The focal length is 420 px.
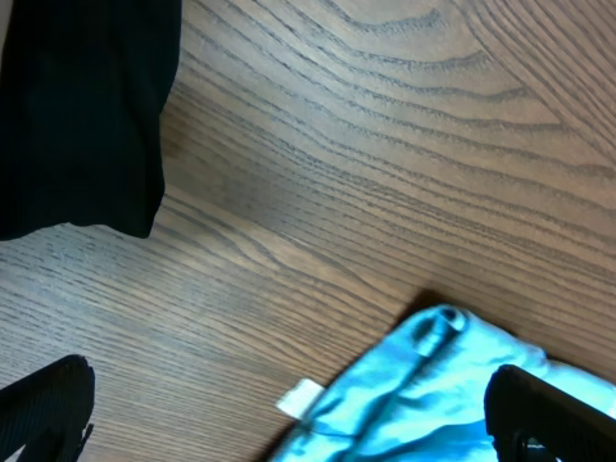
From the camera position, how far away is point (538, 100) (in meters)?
0.210

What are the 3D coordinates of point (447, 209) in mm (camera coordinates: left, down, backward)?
(-73, -11, -222)

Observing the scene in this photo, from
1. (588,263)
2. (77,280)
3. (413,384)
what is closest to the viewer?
(77,280)

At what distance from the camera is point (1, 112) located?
0.306 feet

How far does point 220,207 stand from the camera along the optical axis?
19.0 cm

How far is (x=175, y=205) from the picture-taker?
0.184 metres

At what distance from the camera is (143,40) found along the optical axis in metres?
0.114

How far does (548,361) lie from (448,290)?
0.365 ft

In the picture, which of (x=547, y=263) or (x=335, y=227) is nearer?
(x=335, y=227)

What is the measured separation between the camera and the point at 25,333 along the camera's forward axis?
0.623ft

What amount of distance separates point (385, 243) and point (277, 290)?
6.2cm

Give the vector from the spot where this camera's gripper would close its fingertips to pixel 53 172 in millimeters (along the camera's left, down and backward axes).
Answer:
(64, -50, -15)

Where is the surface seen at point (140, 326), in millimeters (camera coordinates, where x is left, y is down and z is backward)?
(83, 47, -204)

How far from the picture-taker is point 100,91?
10.5cm

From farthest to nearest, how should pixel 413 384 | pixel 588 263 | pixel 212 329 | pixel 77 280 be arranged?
pixel 588 263, pixel 413 384, pixel 212 329, pixel 77 280

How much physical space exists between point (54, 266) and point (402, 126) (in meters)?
0.171

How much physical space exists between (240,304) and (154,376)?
0.061 metres

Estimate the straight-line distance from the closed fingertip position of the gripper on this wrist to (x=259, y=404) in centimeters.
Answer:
16.5

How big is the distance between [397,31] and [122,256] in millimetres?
157

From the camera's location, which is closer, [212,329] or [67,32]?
[67,32]

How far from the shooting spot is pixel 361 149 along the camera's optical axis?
196 millimetres

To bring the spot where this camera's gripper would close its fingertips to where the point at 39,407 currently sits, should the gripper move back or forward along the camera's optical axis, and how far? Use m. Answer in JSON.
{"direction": "back", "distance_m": 0.021}

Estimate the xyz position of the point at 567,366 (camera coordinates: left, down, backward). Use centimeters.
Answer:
(-18.3, 9.5, -29.8)

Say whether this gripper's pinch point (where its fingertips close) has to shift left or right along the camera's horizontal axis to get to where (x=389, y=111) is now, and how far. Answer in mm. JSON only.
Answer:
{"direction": "right", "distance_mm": 42}

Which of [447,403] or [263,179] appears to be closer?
[263,179]

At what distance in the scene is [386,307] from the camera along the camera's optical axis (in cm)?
23.8
